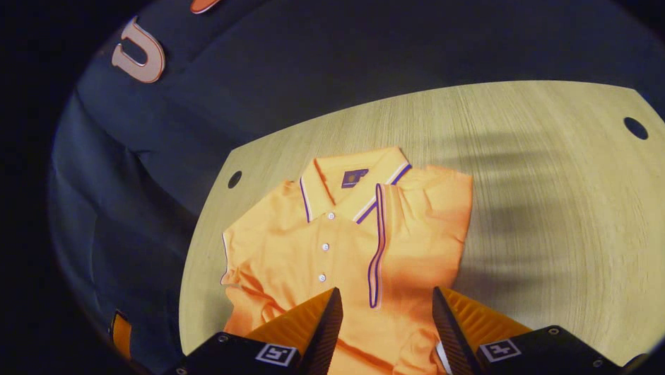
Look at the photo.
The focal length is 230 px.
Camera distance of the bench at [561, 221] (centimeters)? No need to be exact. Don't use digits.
Fourteen centimetres.

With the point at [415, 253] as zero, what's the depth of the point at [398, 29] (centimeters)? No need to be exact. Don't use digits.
Four centimetres.

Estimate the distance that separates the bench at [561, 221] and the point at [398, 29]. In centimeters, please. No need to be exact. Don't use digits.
Thirty-four centimetres.

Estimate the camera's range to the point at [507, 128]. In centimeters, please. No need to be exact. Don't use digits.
Twenty-two centimetres.

